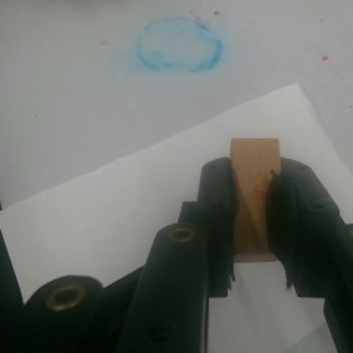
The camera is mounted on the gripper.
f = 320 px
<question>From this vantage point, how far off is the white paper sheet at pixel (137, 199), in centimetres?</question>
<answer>14.4 centimetres</answer>
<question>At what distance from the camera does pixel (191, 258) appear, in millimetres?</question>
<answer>65 millimetres</answer>
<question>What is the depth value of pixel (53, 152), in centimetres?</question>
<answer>15.6 centimetres</answer>
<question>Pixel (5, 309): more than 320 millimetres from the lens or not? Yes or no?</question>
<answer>No</answer>
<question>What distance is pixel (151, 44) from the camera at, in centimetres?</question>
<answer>18.4 centimetres</answer>
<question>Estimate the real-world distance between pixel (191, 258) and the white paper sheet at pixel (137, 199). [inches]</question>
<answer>3.2 inches</answer>
